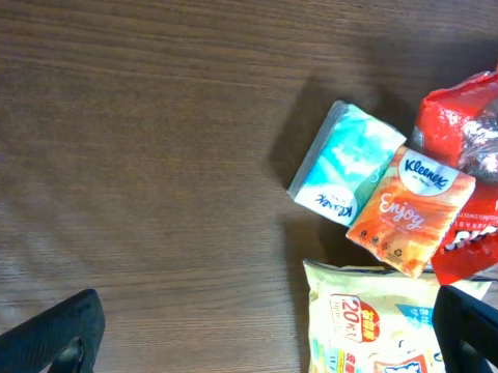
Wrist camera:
The red snack bag at (480, 127), when compared with the teal tissue pack at (358, 141) in the photo, sits on the right.
Sliding the red snack bag at (480, 127) over to the orange Kleenex pack at (422, 192) would move it in the image in this vertical direction: down.
For horizontal centring in the image, the orange Kleenex pack at (422, 192) has to move to the left.
